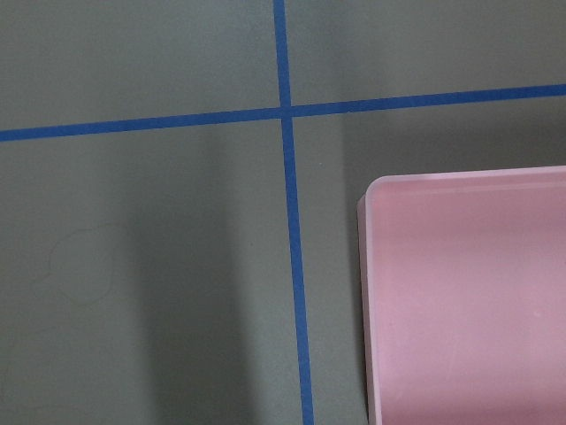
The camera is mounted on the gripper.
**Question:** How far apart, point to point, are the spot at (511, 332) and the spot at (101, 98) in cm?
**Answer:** Best guess: 42.4 cm.

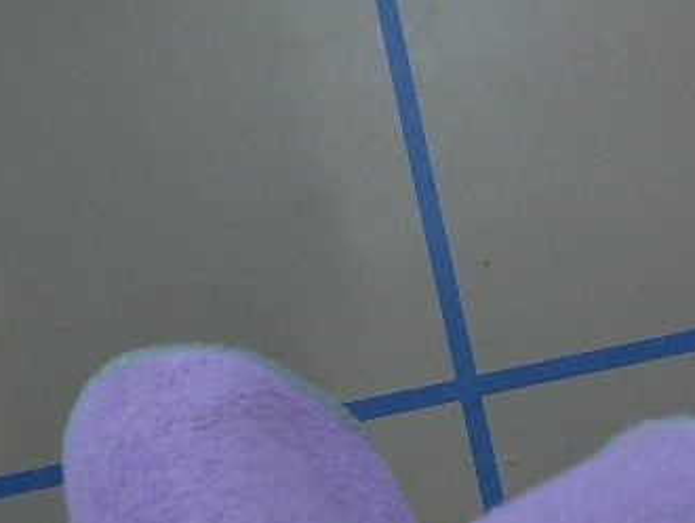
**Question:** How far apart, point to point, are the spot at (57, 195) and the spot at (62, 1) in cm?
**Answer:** Best guess: 10.1 cm.

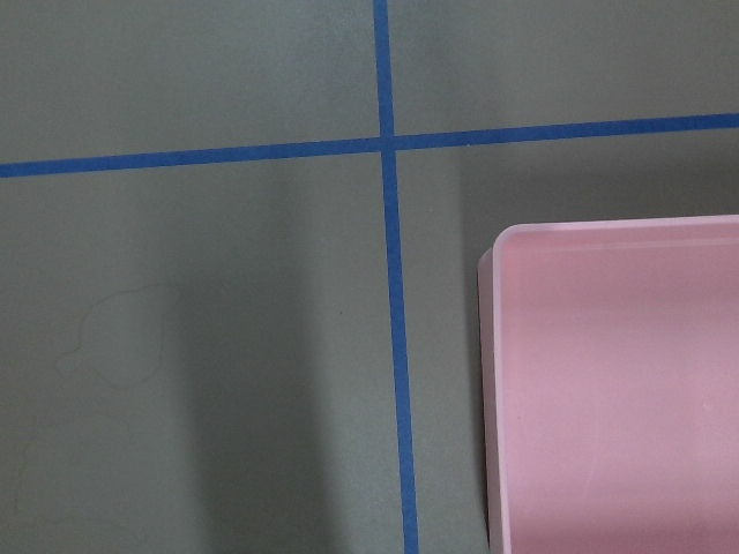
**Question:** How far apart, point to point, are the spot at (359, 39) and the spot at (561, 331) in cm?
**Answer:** Best guess: 24.8 cm.

